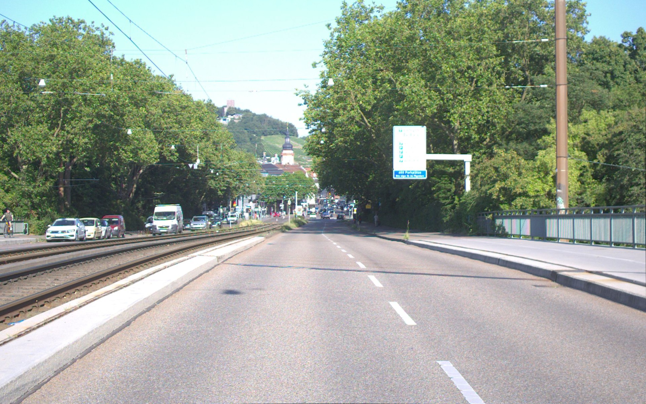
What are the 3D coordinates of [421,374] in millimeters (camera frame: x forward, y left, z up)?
(9624, -837, -1464)

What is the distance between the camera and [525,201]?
53.7m

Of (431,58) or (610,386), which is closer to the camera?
(610,386)

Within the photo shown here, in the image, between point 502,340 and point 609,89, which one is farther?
point 609,89

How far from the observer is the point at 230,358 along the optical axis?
34.2ft

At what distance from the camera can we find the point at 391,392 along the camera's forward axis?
8.70 meters

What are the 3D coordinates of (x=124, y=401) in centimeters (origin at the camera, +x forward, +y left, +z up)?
(824, 140, -144)

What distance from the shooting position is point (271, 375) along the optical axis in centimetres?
941

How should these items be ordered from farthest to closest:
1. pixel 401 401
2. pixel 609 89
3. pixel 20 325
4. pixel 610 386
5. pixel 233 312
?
pixel 609 89
pixel 233 312
pixel 20 325
pixel 610 386
pixel 401 401

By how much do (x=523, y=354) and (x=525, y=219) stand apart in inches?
1566

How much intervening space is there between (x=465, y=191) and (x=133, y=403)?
64.5 meters

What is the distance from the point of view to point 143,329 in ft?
41.2

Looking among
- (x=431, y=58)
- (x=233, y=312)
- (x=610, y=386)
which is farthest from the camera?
(x=431, y=58)

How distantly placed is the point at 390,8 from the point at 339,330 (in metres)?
61.8

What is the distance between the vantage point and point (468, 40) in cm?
6766

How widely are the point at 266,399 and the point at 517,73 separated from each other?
213ft

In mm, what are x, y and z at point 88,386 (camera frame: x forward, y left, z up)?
(8796, 1774, -1427)

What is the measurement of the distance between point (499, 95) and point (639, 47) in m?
8.76

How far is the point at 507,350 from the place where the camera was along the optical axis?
11318 millimetres

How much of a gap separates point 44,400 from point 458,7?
62.3 meters

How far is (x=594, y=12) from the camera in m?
69.5

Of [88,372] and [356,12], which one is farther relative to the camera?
[356,12]

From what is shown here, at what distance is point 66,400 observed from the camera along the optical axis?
8271 millimetres
